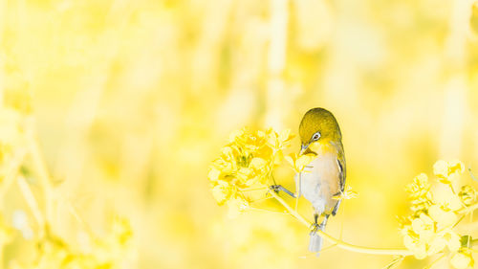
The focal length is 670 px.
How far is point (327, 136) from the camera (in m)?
0.455
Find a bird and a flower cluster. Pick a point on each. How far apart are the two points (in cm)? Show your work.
Bird: pixel (320, 168), depth ≈ 46.4 cm
Flower cluster: pixel (246, 165), depth ≈ 44.9 cm
Difference across the image ≈ 5.2 cm
Depth difference = 46.4 − 44.9 = 1.5 cm
Total distance = √(difference across the image² + depth difference²) = √(5.2² + 1.5²) = 5.4 cm
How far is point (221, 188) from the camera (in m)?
0.446
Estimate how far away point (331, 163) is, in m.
0.466
